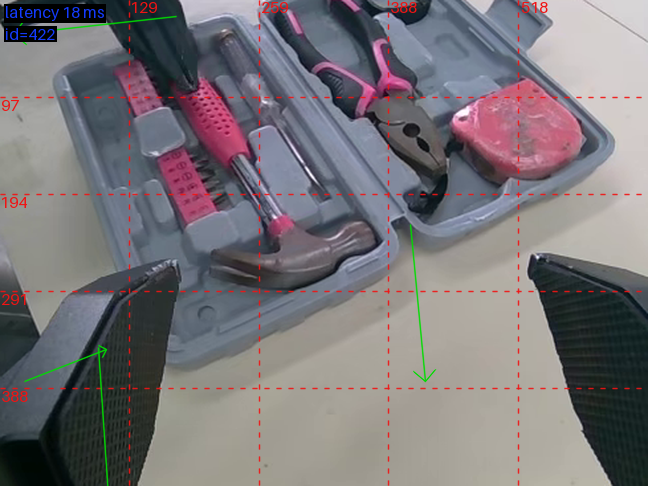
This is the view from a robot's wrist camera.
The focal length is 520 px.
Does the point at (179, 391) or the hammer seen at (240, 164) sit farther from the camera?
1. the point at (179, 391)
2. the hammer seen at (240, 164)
2

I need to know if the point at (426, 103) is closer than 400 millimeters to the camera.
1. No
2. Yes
2

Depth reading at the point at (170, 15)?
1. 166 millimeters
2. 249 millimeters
2

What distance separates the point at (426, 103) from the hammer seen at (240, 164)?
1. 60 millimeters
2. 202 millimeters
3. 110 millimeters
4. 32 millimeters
3

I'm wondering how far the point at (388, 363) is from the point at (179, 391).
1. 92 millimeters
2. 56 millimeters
1

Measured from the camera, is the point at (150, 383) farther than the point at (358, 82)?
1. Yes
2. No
2

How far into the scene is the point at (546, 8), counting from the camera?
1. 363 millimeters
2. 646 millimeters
1

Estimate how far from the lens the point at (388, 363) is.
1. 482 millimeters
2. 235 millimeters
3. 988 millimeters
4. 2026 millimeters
2

